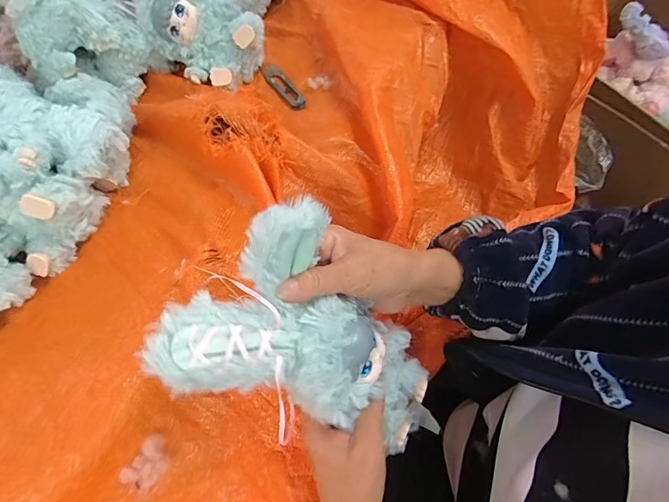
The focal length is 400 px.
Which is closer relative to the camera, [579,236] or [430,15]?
[579,236]

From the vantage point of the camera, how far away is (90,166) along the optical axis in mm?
385

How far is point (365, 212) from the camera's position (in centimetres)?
44.5

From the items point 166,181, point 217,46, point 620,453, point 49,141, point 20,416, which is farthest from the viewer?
point 217,46

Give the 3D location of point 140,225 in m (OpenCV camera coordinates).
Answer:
(-0.202, -0.026, 0.412)

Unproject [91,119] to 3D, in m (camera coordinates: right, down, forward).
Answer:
(-0.240, -0.130, 0.389)

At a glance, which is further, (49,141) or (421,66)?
(421,66)

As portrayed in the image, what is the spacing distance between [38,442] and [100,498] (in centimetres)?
6.8

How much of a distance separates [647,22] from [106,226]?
1.328 meters

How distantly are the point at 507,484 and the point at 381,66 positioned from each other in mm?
429

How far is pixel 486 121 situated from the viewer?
1.953ft

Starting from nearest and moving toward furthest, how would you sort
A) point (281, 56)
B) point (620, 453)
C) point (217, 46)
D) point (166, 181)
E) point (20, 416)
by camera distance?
1. point (620, 453)
2. point (20, 416)
3. point (166, 181)
4. point (217, 46)
5. point (281, 56)

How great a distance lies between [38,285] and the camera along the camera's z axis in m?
0.385

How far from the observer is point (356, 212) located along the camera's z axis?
1.461ft

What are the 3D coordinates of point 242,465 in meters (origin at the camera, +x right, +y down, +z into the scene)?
(-0.082, 0.191, 0.353)

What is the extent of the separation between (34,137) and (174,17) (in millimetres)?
216

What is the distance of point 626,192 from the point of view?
777mm

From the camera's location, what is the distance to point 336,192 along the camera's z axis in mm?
438

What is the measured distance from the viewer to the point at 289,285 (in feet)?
0.912

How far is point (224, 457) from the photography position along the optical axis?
35.6 centimetres

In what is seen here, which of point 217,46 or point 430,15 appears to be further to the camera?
point 430,15

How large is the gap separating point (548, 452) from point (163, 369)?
0.864ft

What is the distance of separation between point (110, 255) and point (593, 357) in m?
0.422
